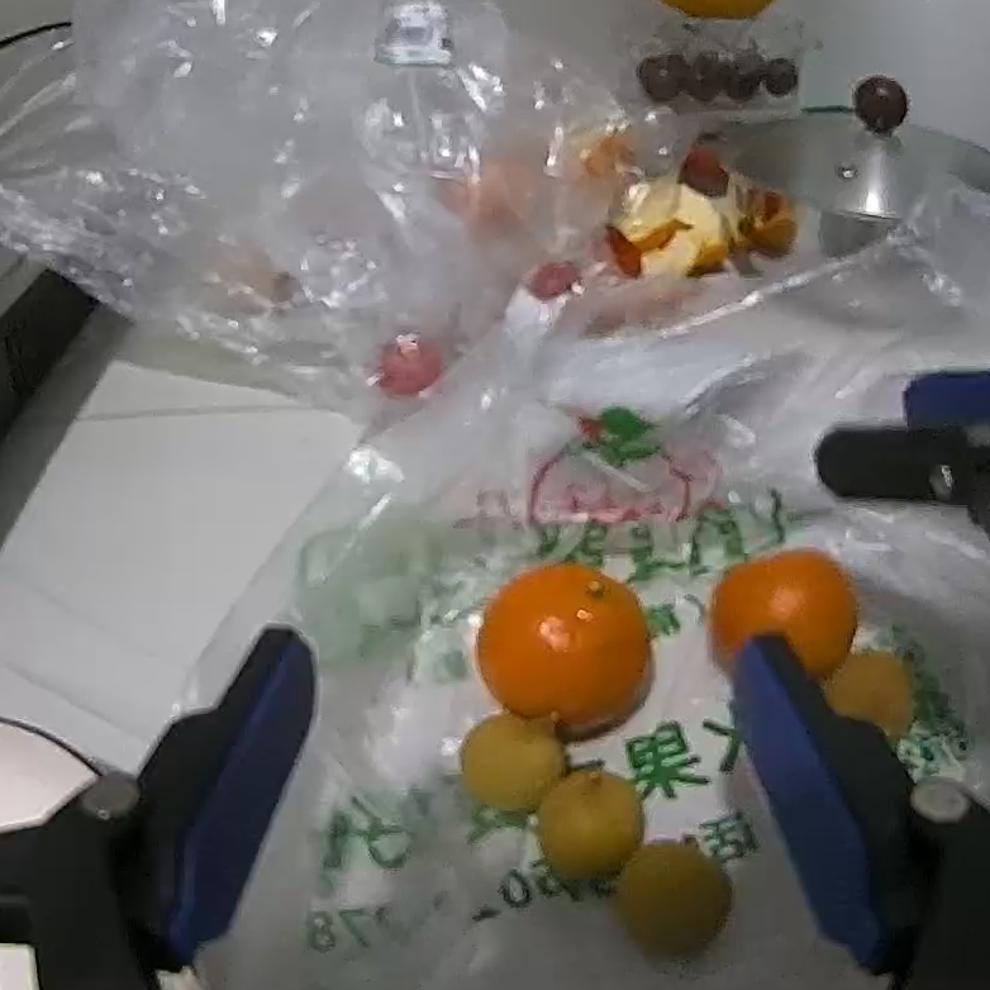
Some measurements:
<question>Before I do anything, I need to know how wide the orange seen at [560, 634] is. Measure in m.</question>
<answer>0.045 meters</answer>
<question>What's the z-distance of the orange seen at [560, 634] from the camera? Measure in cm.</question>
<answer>18.4 centimeters</answer>
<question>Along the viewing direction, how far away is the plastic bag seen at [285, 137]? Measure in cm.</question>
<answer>28.1 centimeters</answer>
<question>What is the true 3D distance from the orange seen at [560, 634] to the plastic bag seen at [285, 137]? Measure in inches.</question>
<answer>8.7 inches</answer>
